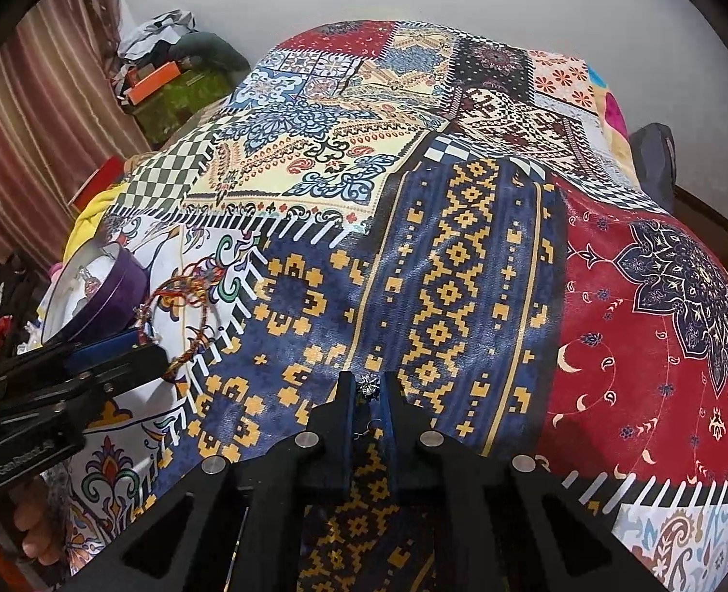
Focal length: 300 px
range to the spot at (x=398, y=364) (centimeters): 12.5
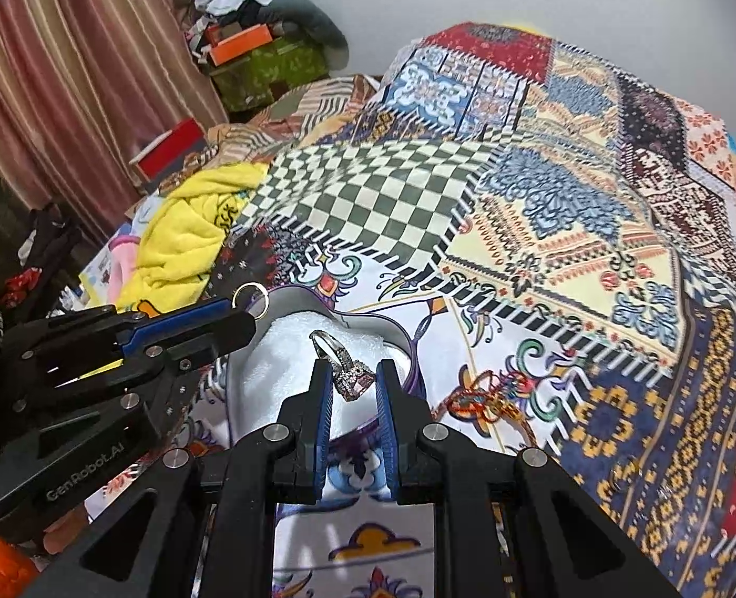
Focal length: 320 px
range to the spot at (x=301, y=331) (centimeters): 17.6
